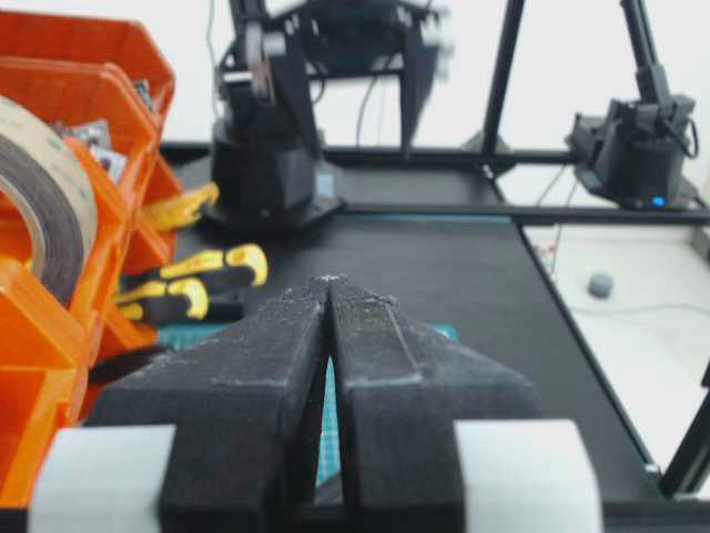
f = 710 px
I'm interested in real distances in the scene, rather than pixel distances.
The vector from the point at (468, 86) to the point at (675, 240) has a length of 99 cm.
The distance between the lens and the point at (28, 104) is 42 cm.
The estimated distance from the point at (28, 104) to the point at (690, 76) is 211 cm.
